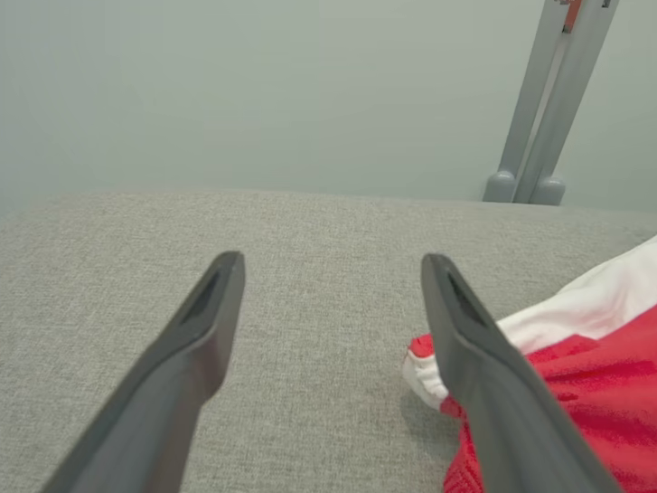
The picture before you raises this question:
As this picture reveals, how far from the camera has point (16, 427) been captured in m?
0.200

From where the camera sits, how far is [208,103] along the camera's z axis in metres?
0.620

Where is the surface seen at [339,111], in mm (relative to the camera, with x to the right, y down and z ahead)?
(17, -189, 613)

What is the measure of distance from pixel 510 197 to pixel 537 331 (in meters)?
0.547

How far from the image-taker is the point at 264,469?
18.5 cm

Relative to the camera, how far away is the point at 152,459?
2.47 inches

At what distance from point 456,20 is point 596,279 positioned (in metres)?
0.418

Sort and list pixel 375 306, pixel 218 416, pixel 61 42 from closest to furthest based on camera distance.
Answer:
pixel 218 416
pixel 375 306
pixel 61 42

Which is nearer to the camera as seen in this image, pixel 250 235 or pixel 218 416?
pixel 218 416

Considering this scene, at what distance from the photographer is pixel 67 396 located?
0.696ft

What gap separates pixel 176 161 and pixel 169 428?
67.1 centimetres

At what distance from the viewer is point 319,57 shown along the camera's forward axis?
569 mm

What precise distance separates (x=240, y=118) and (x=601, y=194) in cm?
54.2

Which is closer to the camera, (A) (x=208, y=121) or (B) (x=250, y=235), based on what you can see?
(B) (x=250, y=235)

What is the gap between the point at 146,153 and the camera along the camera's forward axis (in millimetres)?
677

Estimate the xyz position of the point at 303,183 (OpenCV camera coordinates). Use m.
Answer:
(-0.038, -0.100, 0.688)

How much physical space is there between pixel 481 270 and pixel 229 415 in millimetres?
177

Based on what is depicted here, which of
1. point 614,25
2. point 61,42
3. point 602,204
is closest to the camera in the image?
point 614,25

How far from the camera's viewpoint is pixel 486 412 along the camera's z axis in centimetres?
7.3

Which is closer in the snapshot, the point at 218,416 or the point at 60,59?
the point at 218,416

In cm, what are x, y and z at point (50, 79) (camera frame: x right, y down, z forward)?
(-39.8, -24.0, 61.3)

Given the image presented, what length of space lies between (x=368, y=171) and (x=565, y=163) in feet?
0.917

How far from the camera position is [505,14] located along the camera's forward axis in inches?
20.58
